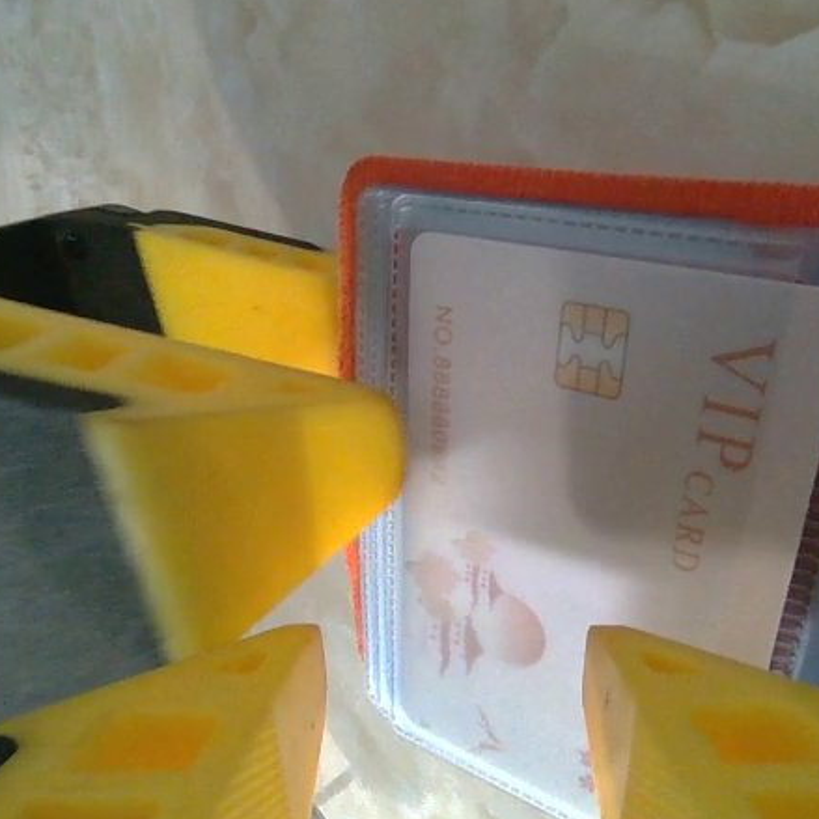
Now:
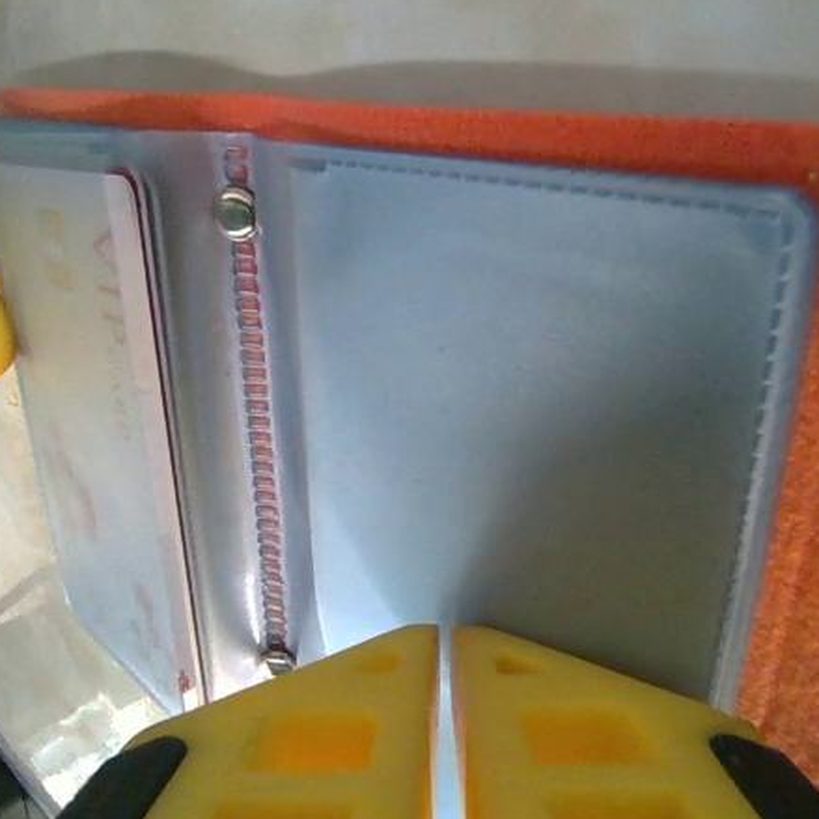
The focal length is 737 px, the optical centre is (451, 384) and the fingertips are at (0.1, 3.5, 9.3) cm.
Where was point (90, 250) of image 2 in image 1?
[702, 362]
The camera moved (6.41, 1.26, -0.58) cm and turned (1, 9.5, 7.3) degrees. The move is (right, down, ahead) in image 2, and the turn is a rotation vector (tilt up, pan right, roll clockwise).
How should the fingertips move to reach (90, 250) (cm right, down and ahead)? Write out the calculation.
Same point in image 1: (702, 362)
Lens distortion: small
Corrected for the turn = (702, 362) rotated by (-1, -9.5, -7.3) degrees = (568, 353)
Parallax in x = 568 - 90 = 478 px
Pixels from centre = 568 - 451 = 117 px
Depth = (focal length * move right - pixels from centre * move ahead) / parallax = (737 * 6.41 - 117 * (-0.58)) / 478 = (4724.17 - (-67.86)) / 478 = 4792.03 / 478 = 10.0 cm
Right of the camera = (x - centre x) * depth / focal length = (90 - 451) * 10.0 / 737 = -4.9 cm
Down from the camera = (y - centre y) * depth / focal length = (250 - 384) * 10.0 / 737 = -1.8 cm
Offset = (right, down, depth) - fingertips = (-4.9, -1.8, 10.0) - (0.1, 3.5, 9.3) = (-5.0, -5.3, 0.7) cm
If I closed now, would that point be between the fingertips? no
